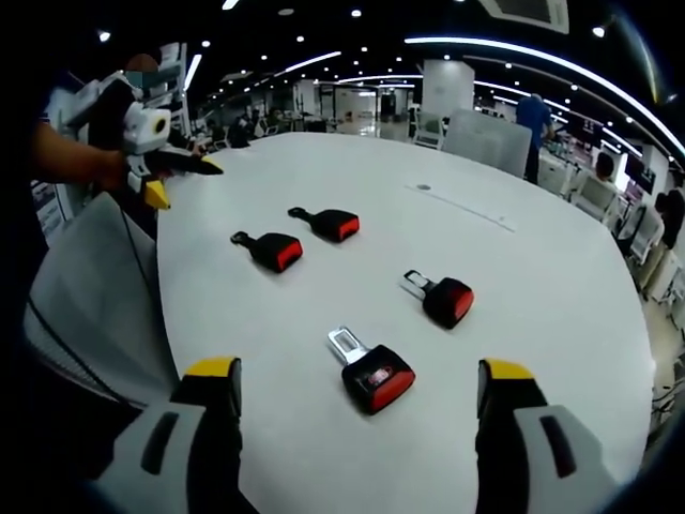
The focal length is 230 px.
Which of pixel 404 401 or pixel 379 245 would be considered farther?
pixel 379 245

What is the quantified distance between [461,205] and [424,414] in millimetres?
450

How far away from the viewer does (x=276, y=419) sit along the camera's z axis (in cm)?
14.8

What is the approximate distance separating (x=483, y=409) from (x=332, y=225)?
29.7 cm

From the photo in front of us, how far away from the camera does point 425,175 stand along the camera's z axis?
2.063ft

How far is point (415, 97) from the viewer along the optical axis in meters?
4.645

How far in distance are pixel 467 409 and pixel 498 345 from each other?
84 mm

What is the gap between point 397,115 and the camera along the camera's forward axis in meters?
5.020

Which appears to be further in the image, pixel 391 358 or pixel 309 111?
pixel 309 111

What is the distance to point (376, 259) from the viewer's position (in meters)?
0.311

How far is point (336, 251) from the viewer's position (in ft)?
1.073

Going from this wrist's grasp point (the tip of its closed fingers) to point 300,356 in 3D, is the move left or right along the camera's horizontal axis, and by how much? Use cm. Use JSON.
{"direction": "left", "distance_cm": 5.2}

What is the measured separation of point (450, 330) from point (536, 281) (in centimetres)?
20.0

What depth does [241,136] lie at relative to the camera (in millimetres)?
1293

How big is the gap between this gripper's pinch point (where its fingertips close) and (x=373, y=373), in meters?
0.044

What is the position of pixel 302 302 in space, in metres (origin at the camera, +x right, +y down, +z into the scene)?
(-0.055, 0.047, 0.252)

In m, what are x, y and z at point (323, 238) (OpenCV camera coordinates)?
(-0.043, -0.037, 0.355)

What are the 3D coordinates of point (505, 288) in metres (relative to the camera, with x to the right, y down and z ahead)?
(0.216, 0.038, 0.260)

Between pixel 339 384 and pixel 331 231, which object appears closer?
pixel 339 384

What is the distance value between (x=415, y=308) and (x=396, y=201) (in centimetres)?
28.6

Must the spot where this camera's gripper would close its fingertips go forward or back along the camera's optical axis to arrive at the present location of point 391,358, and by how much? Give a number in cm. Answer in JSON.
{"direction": "forward", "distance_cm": 4.3}

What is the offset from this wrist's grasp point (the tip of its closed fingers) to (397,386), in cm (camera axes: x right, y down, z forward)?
(3.2, 3.5, 2.8)

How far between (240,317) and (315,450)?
0.166 meters

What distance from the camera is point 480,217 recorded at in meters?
0.417

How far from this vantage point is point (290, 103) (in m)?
5.031

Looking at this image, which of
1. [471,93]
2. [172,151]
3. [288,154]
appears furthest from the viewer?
[471,93]

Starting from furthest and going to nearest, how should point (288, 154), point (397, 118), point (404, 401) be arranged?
point (397, 118) > point (288, 154) > point (404, 401)
